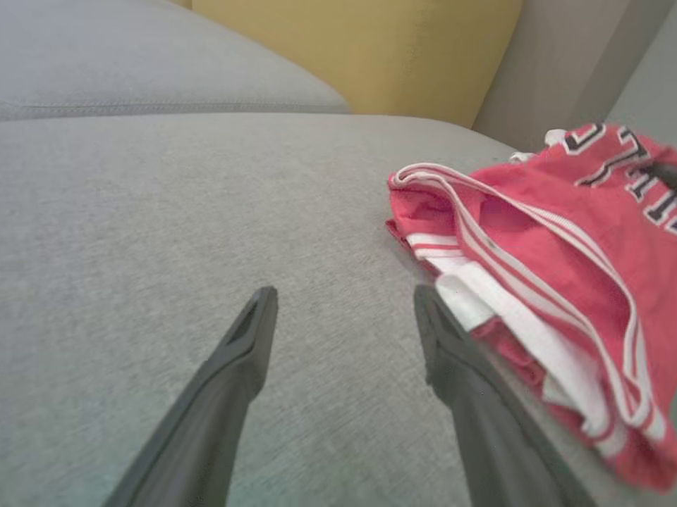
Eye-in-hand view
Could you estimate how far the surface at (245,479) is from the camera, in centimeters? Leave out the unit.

10.0

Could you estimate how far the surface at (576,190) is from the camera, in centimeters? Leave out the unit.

20.0

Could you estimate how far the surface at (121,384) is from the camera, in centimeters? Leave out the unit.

11.1

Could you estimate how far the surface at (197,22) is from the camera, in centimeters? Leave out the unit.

77.9

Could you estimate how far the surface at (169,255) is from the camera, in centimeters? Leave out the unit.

15.8

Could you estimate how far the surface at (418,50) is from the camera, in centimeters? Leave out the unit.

62.6

